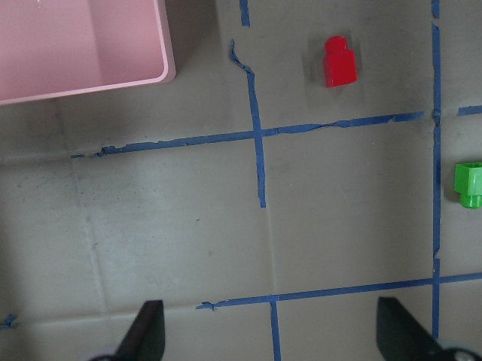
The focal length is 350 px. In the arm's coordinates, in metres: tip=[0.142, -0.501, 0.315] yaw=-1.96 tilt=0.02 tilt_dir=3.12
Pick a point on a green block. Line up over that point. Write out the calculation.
Green block: at (468, 185)
Where the gripper would land: (250, 191)
Gap right in the picture ≈ 0.281 m
Gap up in the picture ≈ 0.007 m
Picture right, in the arm's axes = (cos(yaw), sin(yaw)) = (cos(-1.96), sin(-1.96)) = (-0.379, -0.925)
Picture up, in the arm's axes = (-sin(yaw), cos(yaw)) = (0.925, -0.379)
Move = gap right × picture right + gap up × picture up = 0.281 × (-0.379, -0.925) + 0.007 × (0.925, -0.379) = (-0.100, -0.263) m
Goal = tip + move = (0.142, -0.501) + (-0.100, -0.263) = (0.042, -0.764) m
Distance to move = √((-0.100)² + (-0.263)²) = 0.281 m
Lined up already (within 0.02 m)? 0.281 ≥ 0.02, so no
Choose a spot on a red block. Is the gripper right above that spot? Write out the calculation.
Red block: at (339, 62)
Where the gripper would land: (250, 191)
Gap right in the picture ≈ 0.109 m
Gap up in the picture ≈ 0.160 m
Picture right, in the arm's axes = (cos(yaw), sin(yaw)) = (cos(-1.96), sin(-1.96)) = (-0.379, -0.925)
Picture up, in the arm's axes = (-sin(yaw), cos(yaw)) = (0.925, -0.379)
Move = gap right × picture right + gap up × picture up = 0.109 × (-0.379, -0.925) + 0.160 × (0.925, -0.379) = (0.107, -0.161) m
Goal = tip + move = (0.142, -0.501) + (0.107, -0.161) = (0.249, -0.662) m
Distance to move = √(0.107² + (-0.161)²) = 0.193 m
Lined up (within 0.02 m)? 0.193 ≥ 0.02, so no
